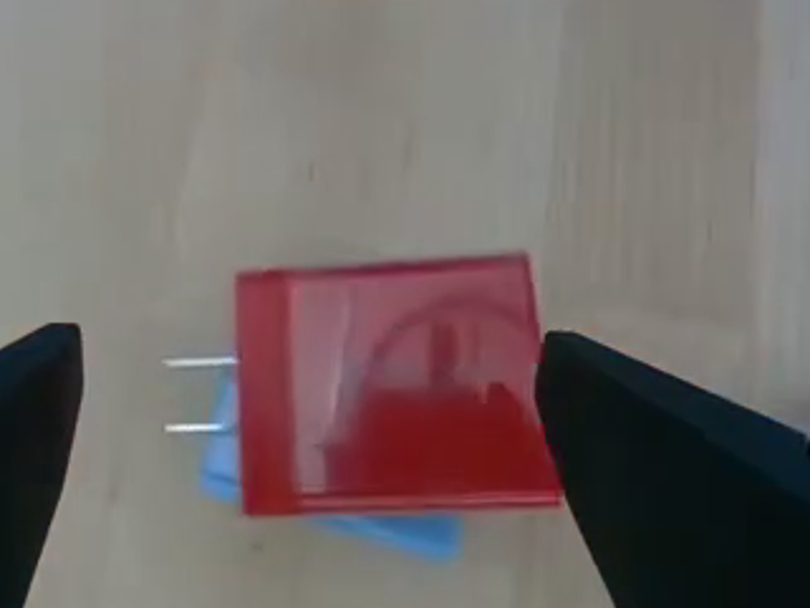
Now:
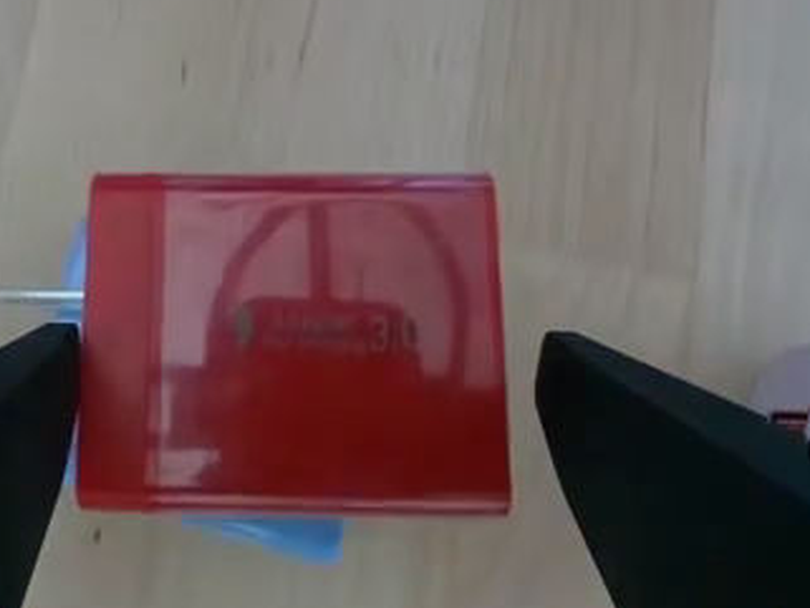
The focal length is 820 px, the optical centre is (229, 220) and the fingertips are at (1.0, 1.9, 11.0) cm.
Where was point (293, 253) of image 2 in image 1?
[386, 320]
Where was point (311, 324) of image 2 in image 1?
[404, 371]
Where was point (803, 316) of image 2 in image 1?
out of view
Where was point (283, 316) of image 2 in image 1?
[382, 367]
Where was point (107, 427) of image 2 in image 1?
[258, 453]
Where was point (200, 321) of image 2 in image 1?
[321, 374]
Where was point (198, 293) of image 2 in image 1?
[318, 353]
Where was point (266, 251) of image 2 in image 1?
[365, 319]
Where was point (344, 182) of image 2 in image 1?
[417, 265]
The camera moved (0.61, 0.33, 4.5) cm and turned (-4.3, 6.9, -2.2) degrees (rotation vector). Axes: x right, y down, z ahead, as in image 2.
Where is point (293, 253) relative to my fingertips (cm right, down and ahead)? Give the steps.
Same point in image 1: (386, 320)
Lens distortion: too large to triangulate
Depth ≈ 10.7 cm
Right of the camera = (x − centre x) × depth / focal length = (293 − 229) × 10.7 / 820 = 0.8 cm
Down from the camera = (y − centre y) × depth / focal length = (253 − 220) × 10.7 / 820 = 0.4 cm
Offset = (right, down, depth) − fingertips = (0.8, 0.4, 10.7) − (1.0, 1.9, 11.0) = (-0.2, -1.5, -0.3) cm
Between the fingers? maybe
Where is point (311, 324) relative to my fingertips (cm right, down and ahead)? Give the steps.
Same point in image 1: (404, 371)
Lens distortion: too large to triangulate
Depth ≈ 10.5 cm
Right of the camera = (x − centre x) × depth / focal length = (311 − 229) × 10.5 / 820 = 1.1 cm
Down from the camera = (y − centre y) × depth / focal length = (324 − 220) × 10.5 / 820 = 1.3 cm
Offset = (right, down, depth) − fingertips = (1.1, 1.3, 10.5) − (1.0, 1.9, 11.0) = (0.1, -0.6, -0.5) cm
Between the fingers? yes
